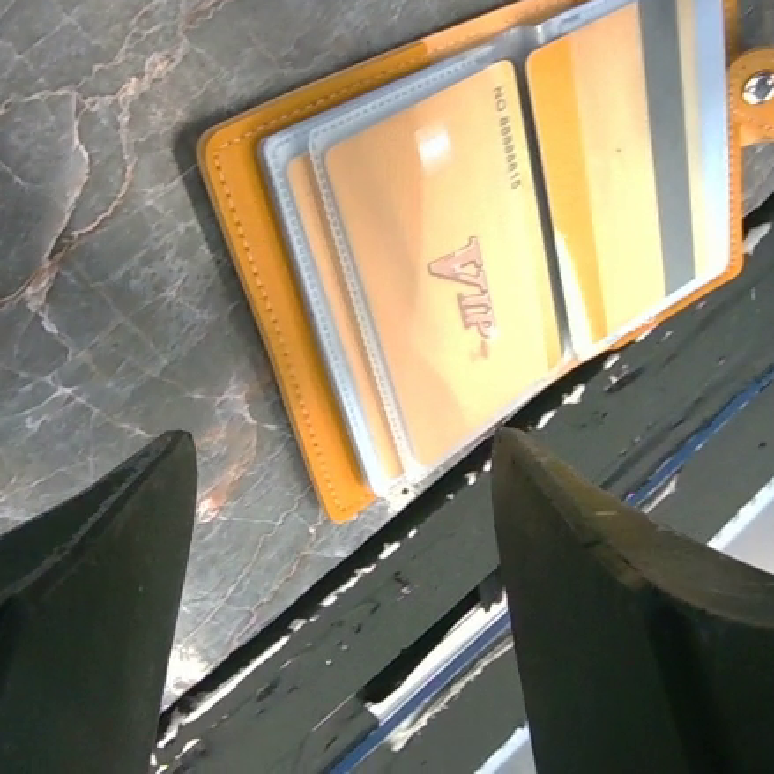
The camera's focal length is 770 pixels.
Would you need to slide right to line up with the gold card at 429,173? Reply YES or NO. YES
How far ahead of the fingertips is the gold card at 429,173, measured along the gripper's pointing direction (mm)? Roughly is fine. Don't use digits. fifty-six millimetres
